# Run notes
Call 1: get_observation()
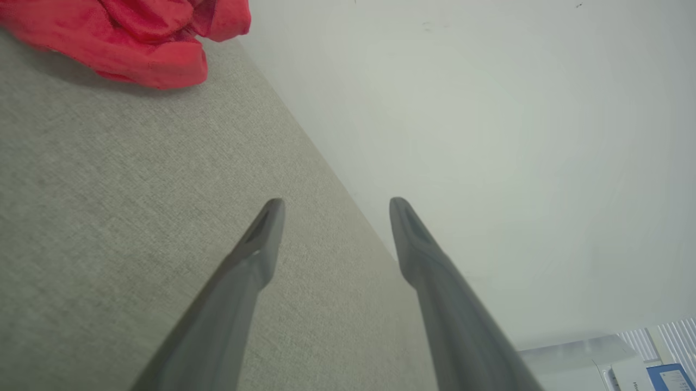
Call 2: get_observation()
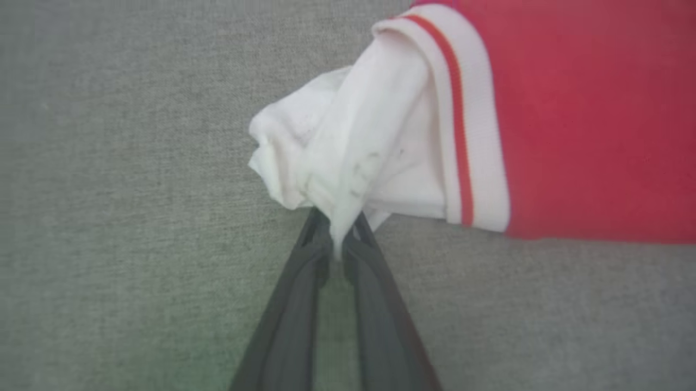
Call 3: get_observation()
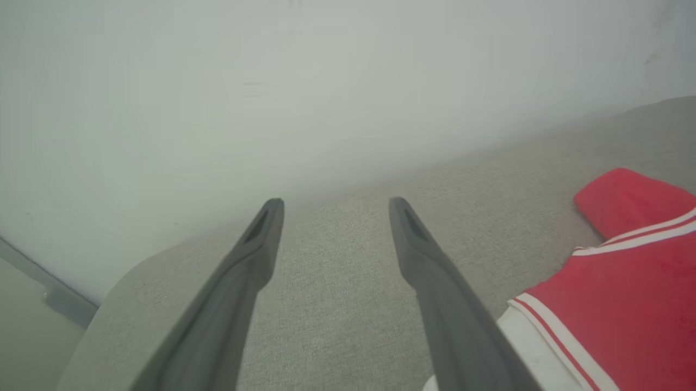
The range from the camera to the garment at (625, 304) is 18 cm.
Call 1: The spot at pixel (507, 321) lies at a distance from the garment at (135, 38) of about 124 cm.
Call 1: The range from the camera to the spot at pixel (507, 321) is 96 cm.
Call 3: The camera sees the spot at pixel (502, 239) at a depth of 29 cm.
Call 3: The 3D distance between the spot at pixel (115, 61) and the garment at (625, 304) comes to 64 cm.
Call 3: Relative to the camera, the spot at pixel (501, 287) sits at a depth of 24 cm.
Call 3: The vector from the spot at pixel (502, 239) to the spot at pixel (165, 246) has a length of 66 cm.
